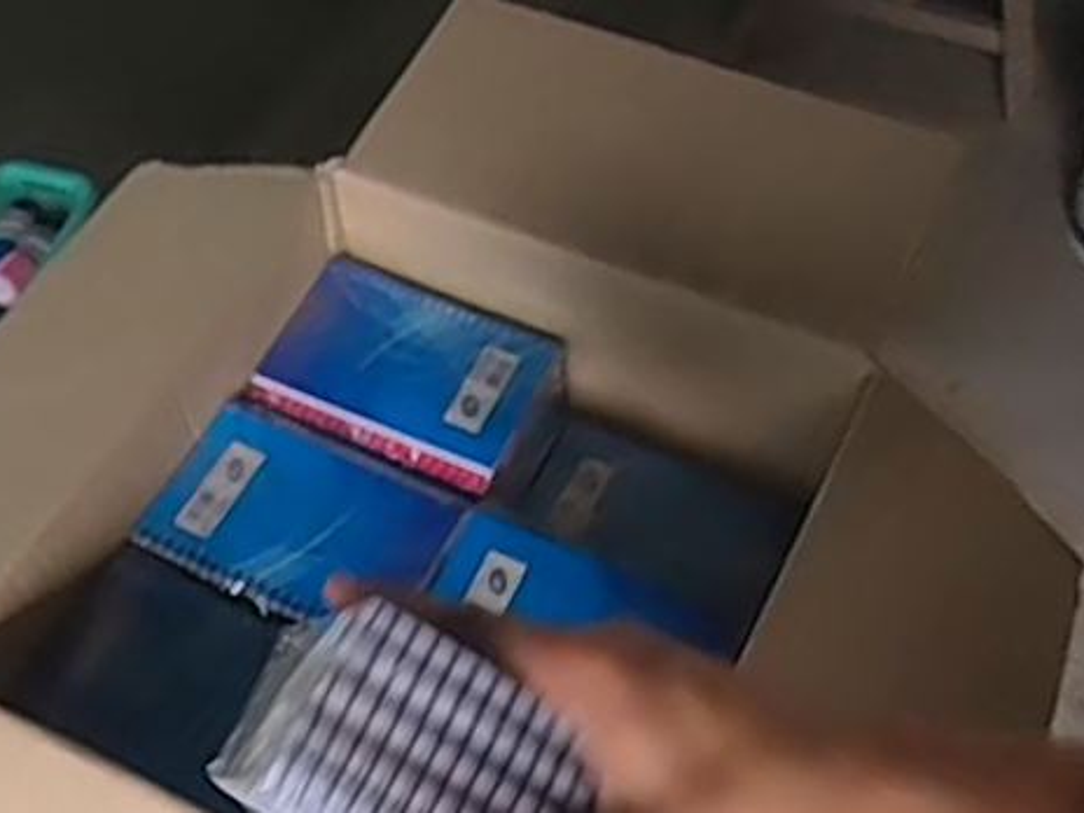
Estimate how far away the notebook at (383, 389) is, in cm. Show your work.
Edge pixels: (288, 321), (532, 426)
Actual size ~ 13.1 cm
Size in the image = sqrt((532 - 288)**2 + (426 - 321)**2) = 266 px
Focal length ~ 1360 px
Distance = focal length * actual size / size in the image = 1360 * 13.1 / 266 = 67.0 cm
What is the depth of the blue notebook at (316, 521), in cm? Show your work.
Edge pixels: (183, 461), (426, 577)
Actual size ~ 12.3 cm
Size in the image = sqrt((426 - 183)**2 + (577 - 461)**2) = 269 px
Distance = focal length * actual size / size in the image = 1360 * 12.3 / 269 = 62.2 cm
